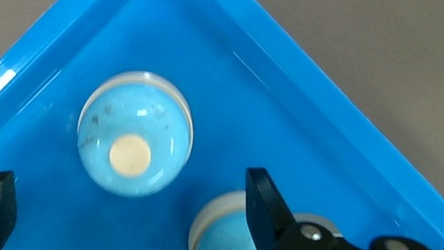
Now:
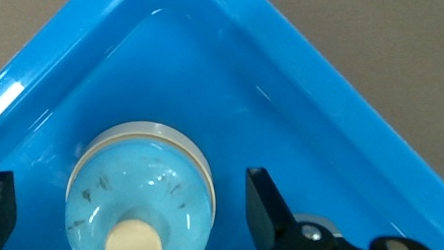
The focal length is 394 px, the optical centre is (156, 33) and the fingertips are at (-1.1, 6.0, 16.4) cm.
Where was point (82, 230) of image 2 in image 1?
[91, 146]
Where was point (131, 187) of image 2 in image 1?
[128, 114]
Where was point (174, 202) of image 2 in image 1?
[161, 125]
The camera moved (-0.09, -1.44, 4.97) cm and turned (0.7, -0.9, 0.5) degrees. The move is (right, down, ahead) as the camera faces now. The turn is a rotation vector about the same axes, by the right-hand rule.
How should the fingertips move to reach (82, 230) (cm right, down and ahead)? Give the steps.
Match in image 1: (91, 146)
Lens distortion: small
Corrected for the turn = (91, 146) rotated by (-0.7, 0.9, -0.5) degrees = (98, 151)
Parallax in y = 151 - 230 = -79 px
Pixels from centre = 151 - 33 = 118 px
Depth = (focal length * move down - pixels from centre * move ahead) / parallax = (394 * (-1.44) - 118 * 4.97) / (-79) = (-567.36 - 586.46) / (-79) = -1153.82 / (-79) = 14.6 cm
Right of the camera = (x - centre x) * depth / focal length = (82 - 156) * 14.6 / 394 = -2.7 cm
Down from the camera = (y - centre y) * depth / focal length = (230 - 33) * 14.6 / 394 = 7.3 cm
Offset = (right, down, depth) - fingertips = (-2.7, 7.3, 14.6) - (-1.1, 6.0, 16.4) = (-1.6, 1.3, -1.8) cm
Is that point where the fingertips would close? maybe
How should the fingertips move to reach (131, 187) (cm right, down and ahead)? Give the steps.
Match in image 1: (128, 114)
Lens distortion: small
Corrected for the turn = (128, 114) rotated by (-0.7, 0.9, -0.5) degrees = (135, 119)
Parallax in y = 119 - 187 = -68 px
Pixels from centre = 119 - 33 = 86 px
Depth = (focal length * move down - pixels from centre * move ahead) / parallax = (394 * (-1.44) - 86 * 4.97) / (-68) = (-567.36 - 427.42) / (-68) = -994.78 / (-68) = 14.6 cm
Right of the camera = (x - centre x) * depth / focal length = (131 - 156) * 14.6 / 394 = -0.9 cm
Down from the camera = (y - centre y) * depth / focal length = (187 - 33) * 14.6 / 394 = 5.7 cm
Offset = (right, down, depth) - fingertips = (-0.9, 5.7, 14.6) - (-1.1, 6.0, 16.4) = (0.2, -0.3, -1.8) cm
Is that point where the fingertips would close? yes
